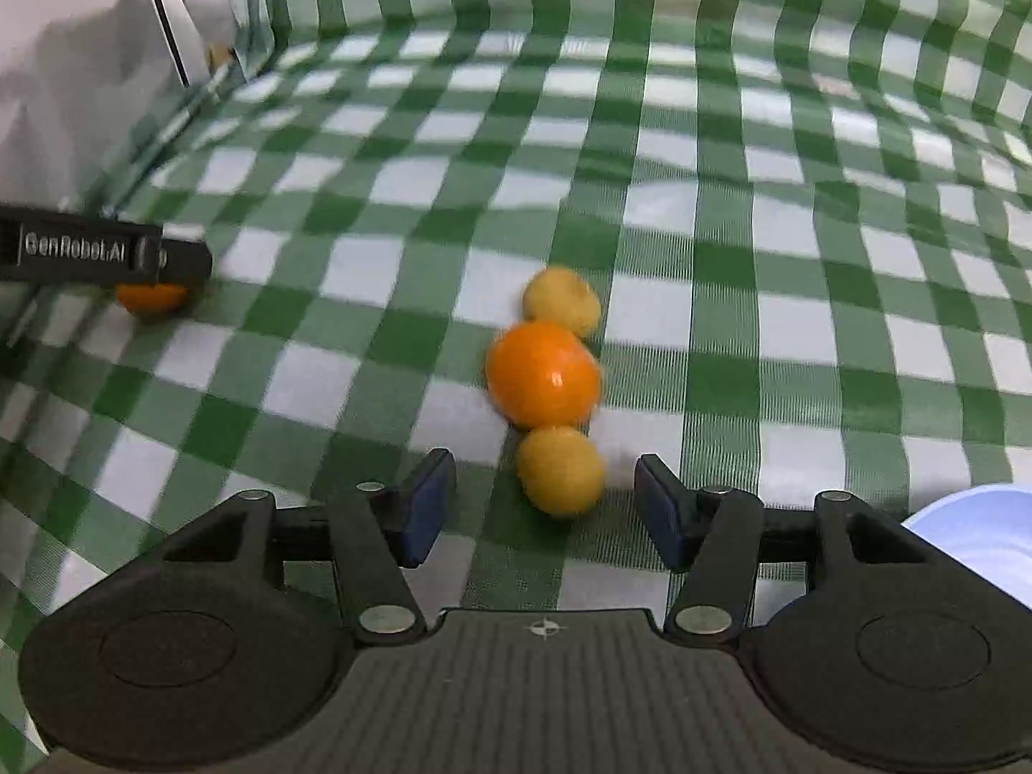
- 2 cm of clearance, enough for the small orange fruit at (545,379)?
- No
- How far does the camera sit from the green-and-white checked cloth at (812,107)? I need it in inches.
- Around 11.8 in.
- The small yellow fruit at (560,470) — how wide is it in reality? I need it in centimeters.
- About 2.7 cm.
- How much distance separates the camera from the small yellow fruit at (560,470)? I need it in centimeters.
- Close to 15.9 cm.
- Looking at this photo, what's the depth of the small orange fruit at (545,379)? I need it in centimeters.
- Somewhere near 17.2 cm.
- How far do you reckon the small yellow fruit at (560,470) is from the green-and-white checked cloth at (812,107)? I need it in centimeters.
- Around 29.3 cm.
